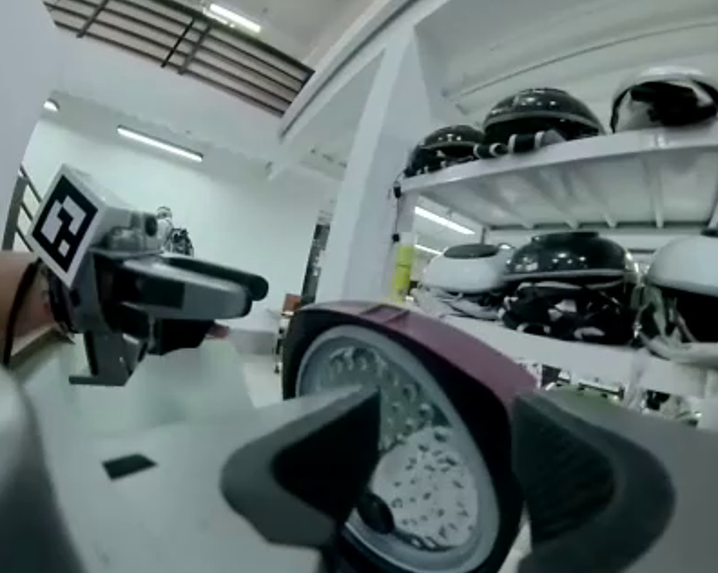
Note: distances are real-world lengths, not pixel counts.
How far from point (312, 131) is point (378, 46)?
1.184m

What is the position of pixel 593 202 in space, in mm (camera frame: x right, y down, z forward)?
(699, -248, 601)

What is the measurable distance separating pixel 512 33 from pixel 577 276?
4.723ft

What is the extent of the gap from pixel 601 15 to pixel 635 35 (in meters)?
0.218

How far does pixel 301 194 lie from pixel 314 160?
1323 millimetres

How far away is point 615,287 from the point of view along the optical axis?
395 mm

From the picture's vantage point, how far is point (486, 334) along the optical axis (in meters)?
0.555

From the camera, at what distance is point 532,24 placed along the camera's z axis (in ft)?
2.643

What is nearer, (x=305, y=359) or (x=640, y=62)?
(x=305, y=359)

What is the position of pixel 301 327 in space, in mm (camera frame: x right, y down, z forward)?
(-55, 39, 276)

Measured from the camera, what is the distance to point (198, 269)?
26.7cm

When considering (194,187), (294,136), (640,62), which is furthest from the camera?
(194,187)

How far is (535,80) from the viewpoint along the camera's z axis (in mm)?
1136

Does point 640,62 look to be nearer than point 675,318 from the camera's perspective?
No

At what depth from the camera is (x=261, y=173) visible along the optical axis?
4169 mm

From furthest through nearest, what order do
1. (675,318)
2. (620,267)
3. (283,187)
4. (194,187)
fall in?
1. (283,187)
2. (194,187)
3. (620,267)
4. (675,318)

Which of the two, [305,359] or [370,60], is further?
[370,60]

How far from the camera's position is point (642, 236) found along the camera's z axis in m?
0.613

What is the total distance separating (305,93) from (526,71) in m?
1.916

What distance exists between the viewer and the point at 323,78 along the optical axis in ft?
6.144

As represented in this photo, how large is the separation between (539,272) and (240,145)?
3.607 meters

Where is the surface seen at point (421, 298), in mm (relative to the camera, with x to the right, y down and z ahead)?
(167, 34, 739)

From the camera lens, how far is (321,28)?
12.198 feet
